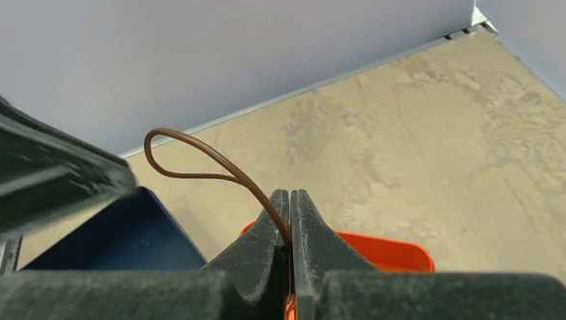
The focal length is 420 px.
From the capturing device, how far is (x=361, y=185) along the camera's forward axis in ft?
1.61

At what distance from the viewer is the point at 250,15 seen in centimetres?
56.8

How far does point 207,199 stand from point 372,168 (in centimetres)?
20.7

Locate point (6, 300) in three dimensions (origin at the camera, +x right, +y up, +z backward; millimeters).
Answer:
(-22, -11, -33)

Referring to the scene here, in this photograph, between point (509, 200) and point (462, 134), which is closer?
point (509, 200)

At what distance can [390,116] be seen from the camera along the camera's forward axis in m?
0.55

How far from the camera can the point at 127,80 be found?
23.32 inches

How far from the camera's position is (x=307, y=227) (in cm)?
10.4

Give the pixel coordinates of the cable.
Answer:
(204, 168)

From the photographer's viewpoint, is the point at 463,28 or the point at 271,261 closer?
the point at 271,261

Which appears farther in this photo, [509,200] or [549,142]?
[549,142]

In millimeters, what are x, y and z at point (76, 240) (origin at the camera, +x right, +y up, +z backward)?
(-234, -92, -485)

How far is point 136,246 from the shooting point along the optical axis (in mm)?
514

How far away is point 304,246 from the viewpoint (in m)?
0.09

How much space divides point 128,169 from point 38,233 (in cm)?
42.1

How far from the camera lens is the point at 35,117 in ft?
1.97

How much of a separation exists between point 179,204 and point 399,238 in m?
0.27

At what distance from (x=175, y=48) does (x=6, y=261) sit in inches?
14.02
